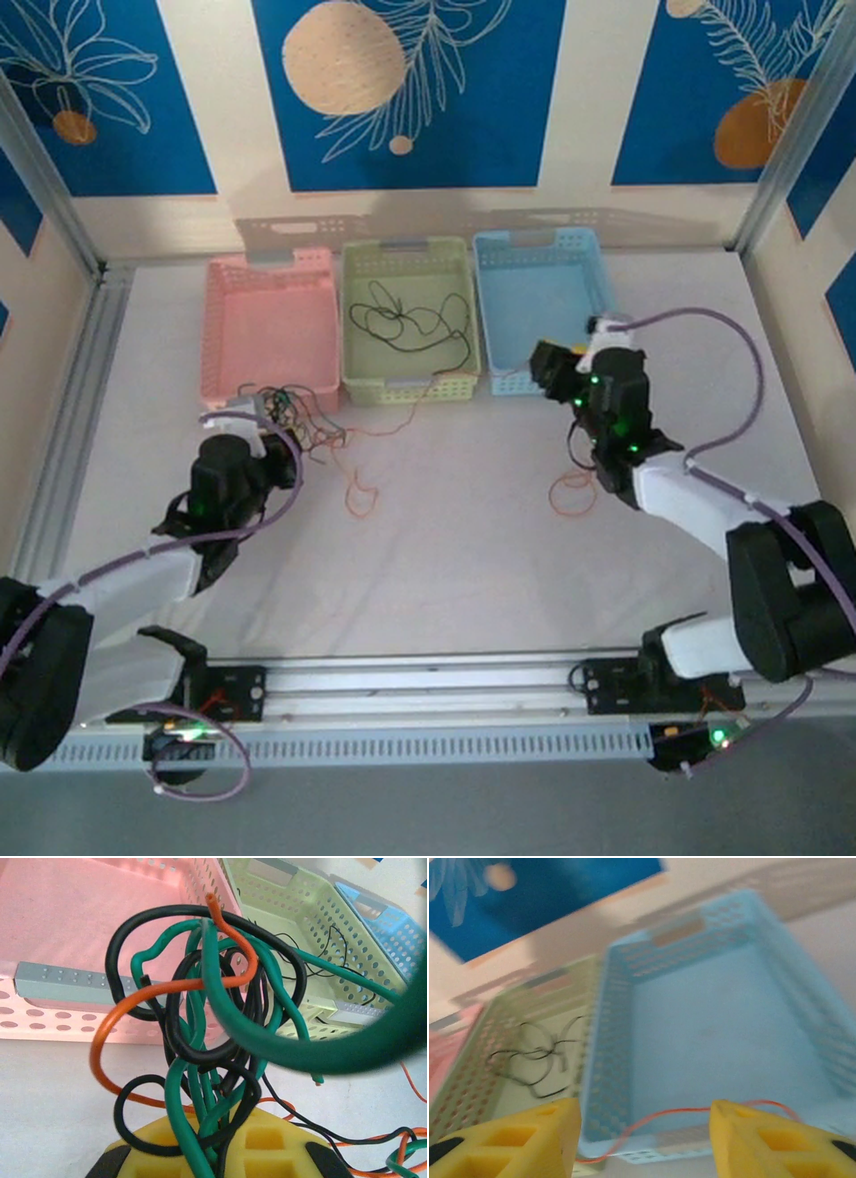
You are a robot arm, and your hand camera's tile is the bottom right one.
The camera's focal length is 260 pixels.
So how far is the pale blue perforated basket @ (729, 1038) from the surface at (707, 910) (centimeters)? Round it. Answer in JSON. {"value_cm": 18}
What's the distance to the surface at (681, 991) from the camera position (centimeters)? Round it. Answer in JSON. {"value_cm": 37}
The surface at (707, 910) further away than the pale blue perforated basket @ (729, 1038)? Answer in JSON. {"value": true}
I want to know how far the surface at (544, 958) is from the camera. (in centimeters) Round it. Answer in JSON. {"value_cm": 48}
